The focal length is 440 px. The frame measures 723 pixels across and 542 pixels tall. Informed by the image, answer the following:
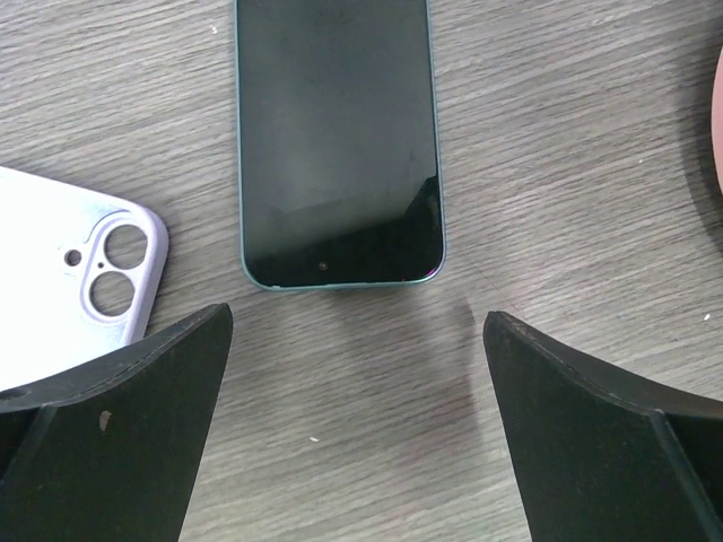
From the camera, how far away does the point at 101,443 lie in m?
0.078

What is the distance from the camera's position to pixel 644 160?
0.553 ft

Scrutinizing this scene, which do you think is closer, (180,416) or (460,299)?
(180,416)

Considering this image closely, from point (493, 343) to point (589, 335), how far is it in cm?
4.8

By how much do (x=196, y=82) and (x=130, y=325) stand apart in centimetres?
9.2

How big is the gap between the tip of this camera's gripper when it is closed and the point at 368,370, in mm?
22

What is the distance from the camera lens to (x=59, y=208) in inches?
6.14

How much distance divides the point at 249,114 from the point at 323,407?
108mm

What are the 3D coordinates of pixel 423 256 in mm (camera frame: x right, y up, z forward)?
(21, 5, 154)

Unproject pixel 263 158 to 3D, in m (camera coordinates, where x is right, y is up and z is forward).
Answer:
(-0.035, 0.039, 0.155)

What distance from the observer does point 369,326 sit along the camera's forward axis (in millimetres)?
161

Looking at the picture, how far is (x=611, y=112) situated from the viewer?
0.555 feet

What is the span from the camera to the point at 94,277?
0.157 m

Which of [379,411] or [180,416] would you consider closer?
[180,416]

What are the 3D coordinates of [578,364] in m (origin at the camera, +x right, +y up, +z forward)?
(0.047, -0.020, 0.096)

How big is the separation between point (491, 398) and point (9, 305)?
17.6 cm

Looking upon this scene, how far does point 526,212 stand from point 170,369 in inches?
5.18

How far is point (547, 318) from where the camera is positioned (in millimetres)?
164

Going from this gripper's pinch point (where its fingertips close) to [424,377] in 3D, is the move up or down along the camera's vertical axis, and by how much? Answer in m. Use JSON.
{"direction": "down", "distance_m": 0.021}

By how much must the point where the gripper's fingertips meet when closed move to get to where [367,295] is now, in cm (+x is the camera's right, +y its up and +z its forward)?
(0.4, 0.9, 1.3)

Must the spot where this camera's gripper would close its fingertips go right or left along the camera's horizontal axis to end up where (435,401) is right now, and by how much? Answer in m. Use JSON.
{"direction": "right", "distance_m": 0.029}

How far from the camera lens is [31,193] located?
0.156m

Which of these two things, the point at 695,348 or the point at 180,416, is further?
the point at 695,348

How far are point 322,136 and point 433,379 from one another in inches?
3.80

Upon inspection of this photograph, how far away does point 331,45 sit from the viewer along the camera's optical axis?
16.0 centimetres
